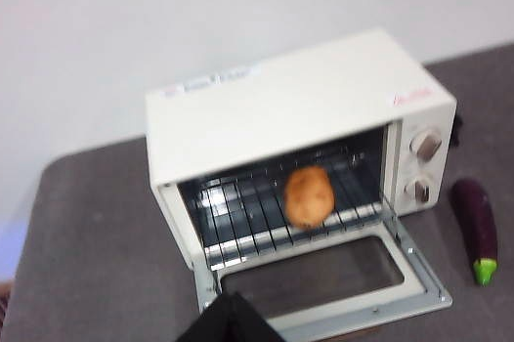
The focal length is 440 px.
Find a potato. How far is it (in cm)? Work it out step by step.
Position in the image: (309, 196)
Opposite edges: (307, 166), (311, 229)
Span in the image = sqrt((311 - 307)^2 + (229 - 166)^2) = 63 px
Real span: about 8.0 cm
Distance from the camera = focal length * real span / span in the image = 440 * 8.0 / 63 = 55.9 cm
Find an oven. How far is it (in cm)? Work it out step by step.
Position in the image: (300, 94)
Opposite edges: (280, 56), (354, 331)
Span in the image = sqrt((354 - 280)^2 + (331 - 56)^2) = 285 px
Real span: about 37.7 cm
Distance from the camera = focal length * real span / span in the image = 440 * 37.7 / 285 = 58.2 cm
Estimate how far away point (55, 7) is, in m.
0.739
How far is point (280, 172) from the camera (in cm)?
71.3
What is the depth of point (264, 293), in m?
0.616
